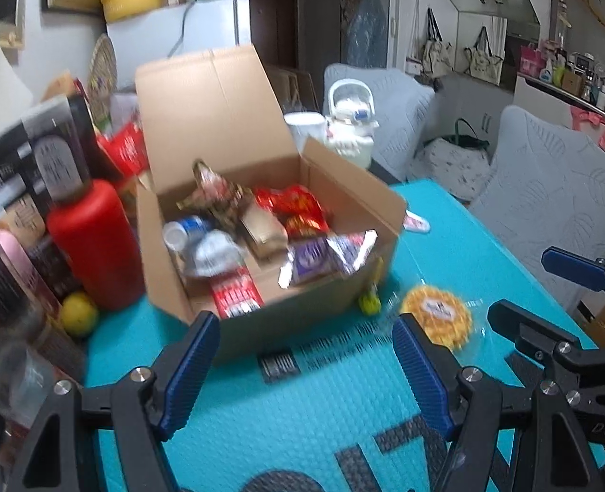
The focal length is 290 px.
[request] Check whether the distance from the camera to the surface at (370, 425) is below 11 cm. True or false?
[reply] False.
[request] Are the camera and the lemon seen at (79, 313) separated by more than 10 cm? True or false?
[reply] True.
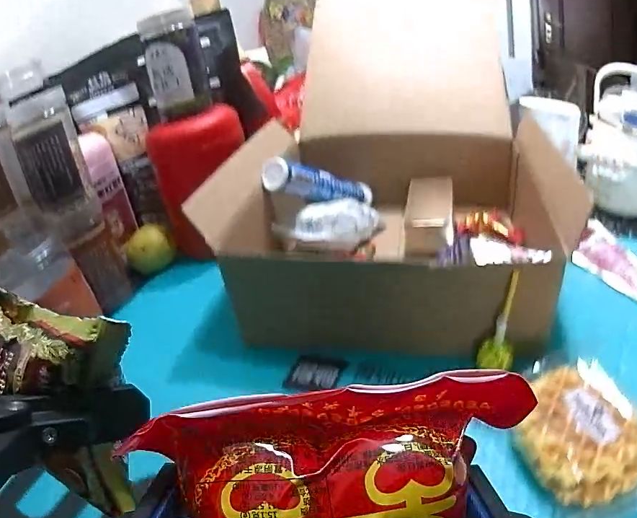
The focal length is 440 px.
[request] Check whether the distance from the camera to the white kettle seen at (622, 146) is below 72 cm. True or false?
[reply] True.
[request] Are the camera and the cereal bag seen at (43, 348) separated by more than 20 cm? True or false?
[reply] False.
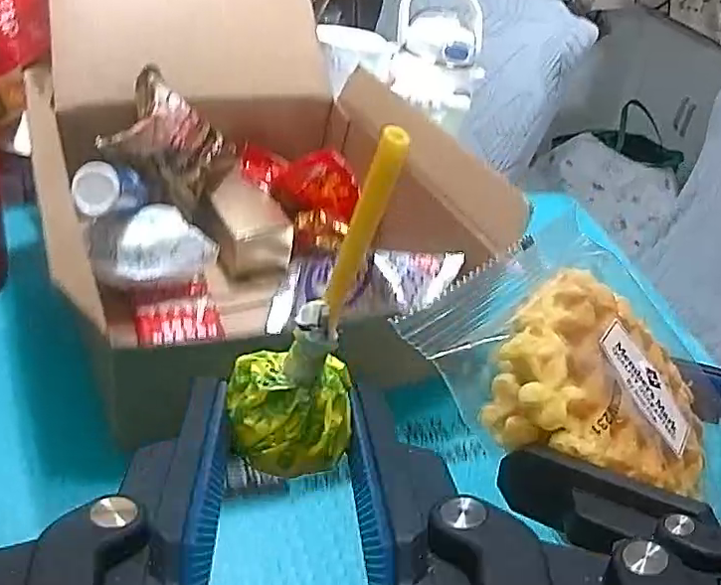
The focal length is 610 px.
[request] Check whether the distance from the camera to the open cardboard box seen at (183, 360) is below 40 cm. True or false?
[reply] True.
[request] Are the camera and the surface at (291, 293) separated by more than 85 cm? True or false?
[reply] False.
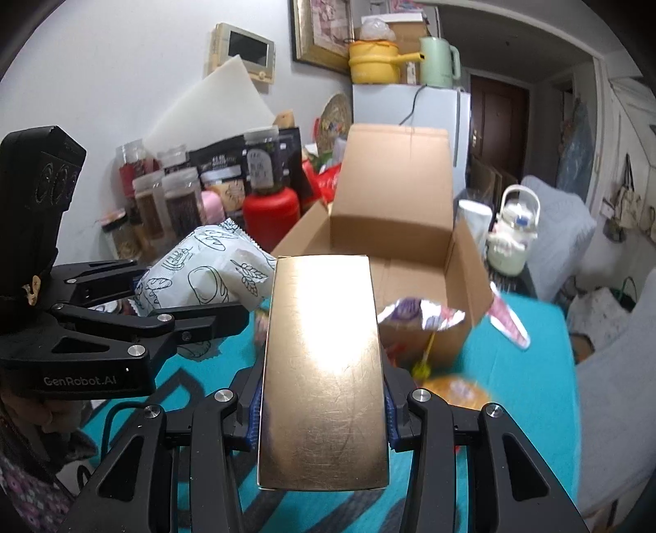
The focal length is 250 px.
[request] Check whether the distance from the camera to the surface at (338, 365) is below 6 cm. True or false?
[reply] False.
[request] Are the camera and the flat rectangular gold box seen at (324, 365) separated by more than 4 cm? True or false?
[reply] True.
